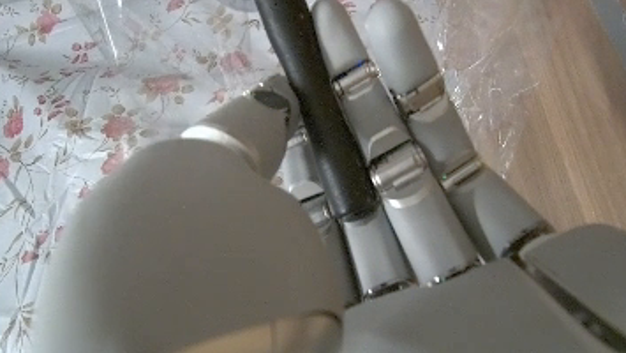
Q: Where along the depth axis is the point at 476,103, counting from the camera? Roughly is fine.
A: 46 centimeters
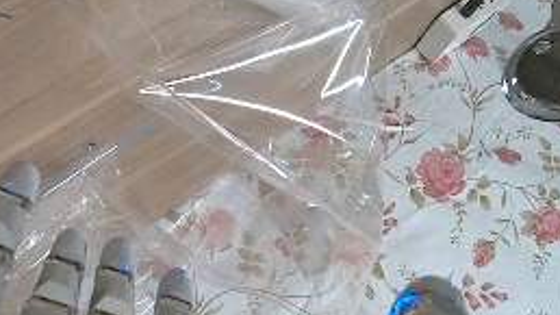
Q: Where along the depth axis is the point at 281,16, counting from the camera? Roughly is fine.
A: 41 centimeters
